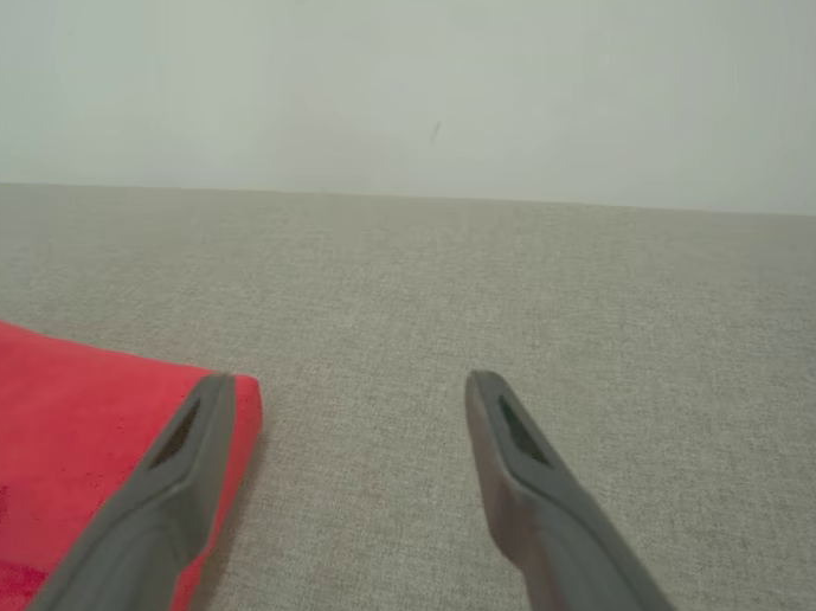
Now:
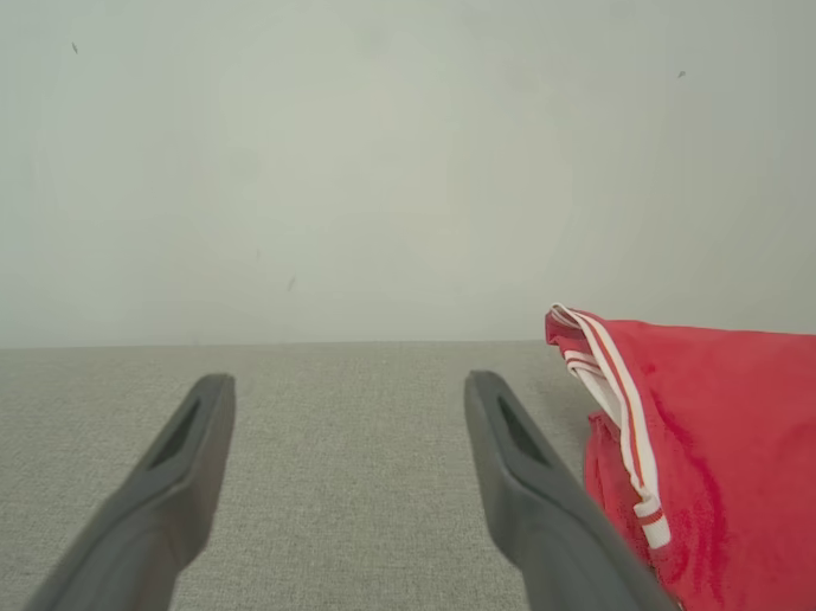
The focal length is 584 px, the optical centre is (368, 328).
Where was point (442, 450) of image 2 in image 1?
[625, 335]
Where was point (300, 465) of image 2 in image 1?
[443, 335]
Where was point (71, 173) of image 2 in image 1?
out of view
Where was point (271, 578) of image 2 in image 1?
[404, 464]
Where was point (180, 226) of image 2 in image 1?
[314, 54]
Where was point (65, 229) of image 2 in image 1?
[191, 56]
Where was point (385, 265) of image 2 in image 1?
[552, 110]
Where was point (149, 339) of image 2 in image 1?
[277, 186]
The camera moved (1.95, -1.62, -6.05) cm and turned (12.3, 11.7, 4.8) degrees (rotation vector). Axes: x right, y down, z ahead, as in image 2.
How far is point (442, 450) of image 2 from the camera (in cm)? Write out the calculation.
Match in image 1: (625, 335)
Lens distortion: small
Corrected for the turn = (625, 335) rotated by (-12.3, -11.7, -4.8) degrees = (501, 442)
Parallax in x = 501 - 442 = 59 px
Pixels from centre = 501 - 368 = 133 px
Depth = (focal length · move right - pixels from centre · move ahead) / parallax = (584 · 1.95 - 133 · (-6.05)) / 59 = (1138.8 - (-804.65)) / 59 = 1943.45 / 59 = 32.9 cm
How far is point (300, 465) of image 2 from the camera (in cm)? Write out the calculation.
Match in image 1: (443, 335)
Lens distortion: small
Corrected for the turn = (443, 335) rotated by (-12.3, -11.7, -4.8) degrees = (329, 461)
Parallax in x = 329 - 300 = 29 px
Pixels from centre = 329 - 368 = -39 px
Depth = (focal length · move right - pixels from centre · move ahead) / parallax = (584 · 1.95 - (-39) · (-6.05)) / 29 = (1138.8 - 235.95) / 29 = 902.85 / 29 = 31.1 cm
